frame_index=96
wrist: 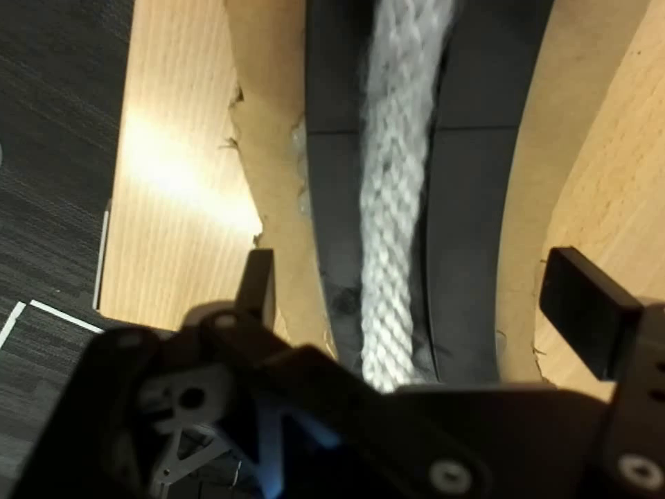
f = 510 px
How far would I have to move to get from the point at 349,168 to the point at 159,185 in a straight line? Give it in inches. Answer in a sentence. The distance is about 4.2 inches.
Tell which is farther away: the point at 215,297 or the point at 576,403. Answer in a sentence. The point at 215,297 is further away.
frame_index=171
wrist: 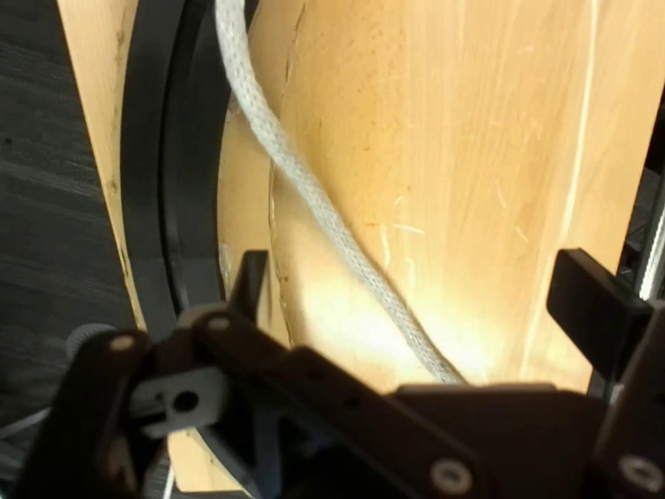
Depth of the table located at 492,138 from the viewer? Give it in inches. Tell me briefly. Approximately 16.3 inches.
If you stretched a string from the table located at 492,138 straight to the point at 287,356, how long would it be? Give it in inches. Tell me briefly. 14.3 inches
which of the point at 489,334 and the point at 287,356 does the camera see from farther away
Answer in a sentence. The more distant is the point at 489,334.
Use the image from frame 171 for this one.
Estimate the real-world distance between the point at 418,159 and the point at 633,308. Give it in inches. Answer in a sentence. That's roughly 12.1 inches.
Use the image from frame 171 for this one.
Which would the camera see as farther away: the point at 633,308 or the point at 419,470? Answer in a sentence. The point at 633,308, it's more distant.
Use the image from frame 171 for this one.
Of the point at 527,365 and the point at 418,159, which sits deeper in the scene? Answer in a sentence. The point at 527,365 is farther.
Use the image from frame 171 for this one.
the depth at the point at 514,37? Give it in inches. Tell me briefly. About 15.0 inches from the camera.
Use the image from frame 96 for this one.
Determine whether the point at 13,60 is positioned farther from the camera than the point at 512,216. Yes.
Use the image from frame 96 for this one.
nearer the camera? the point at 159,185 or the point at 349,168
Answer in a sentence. I'd say the point at 349,168.
